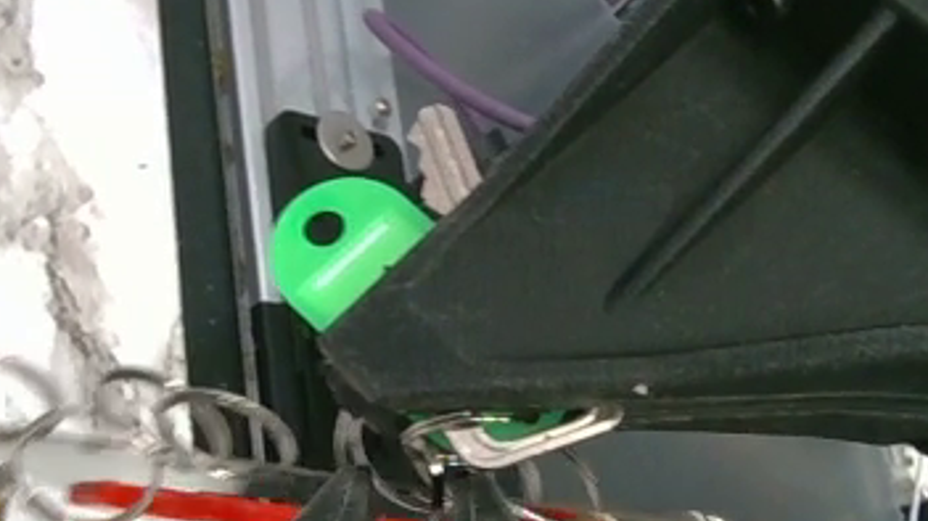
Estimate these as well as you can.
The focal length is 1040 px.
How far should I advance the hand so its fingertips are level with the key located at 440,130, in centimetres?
Approximately 4.4 cm
